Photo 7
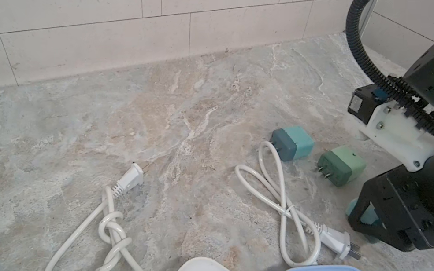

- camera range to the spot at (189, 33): 0.614 metres
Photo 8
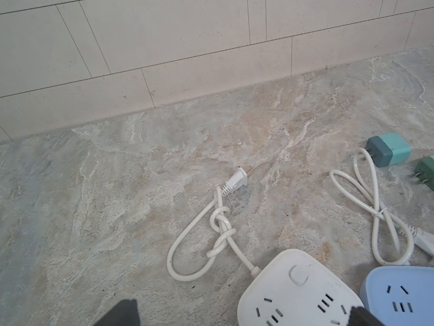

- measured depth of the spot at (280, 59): 0.575 metres
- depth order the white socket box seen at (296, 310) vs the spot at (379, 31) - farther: the spot at (379, 31)
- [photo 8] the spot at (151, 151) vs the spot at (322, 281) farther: the spot at (151, 151)
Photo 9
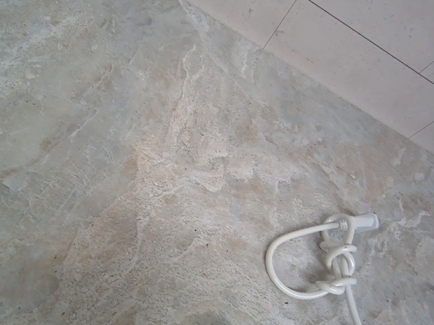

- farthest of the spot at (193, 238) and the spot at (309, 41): the spot at (309, 41)
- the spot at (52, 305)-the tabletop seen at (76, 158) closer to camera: the spot at (52, 305)
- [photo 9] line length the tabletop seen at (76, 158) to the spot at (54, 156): 0.018 metres
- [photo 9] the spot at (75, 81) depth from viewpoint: 0.270 metres
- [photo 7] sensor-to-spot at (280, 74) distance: 0.594 metres
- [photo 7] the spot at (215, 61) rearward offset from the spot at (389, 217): 0.317 metres
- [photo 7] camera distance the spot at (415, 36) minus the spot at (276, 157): 0.354 metres
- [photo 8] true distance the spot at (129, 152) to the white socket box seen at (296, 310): 0.366 metres
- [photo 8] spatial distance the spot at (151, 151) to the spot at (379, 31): 0.586 metres
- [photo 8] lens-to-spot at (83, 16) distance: 0.475 metres
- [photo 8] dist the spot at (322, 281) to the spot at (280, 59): 0.481 metres
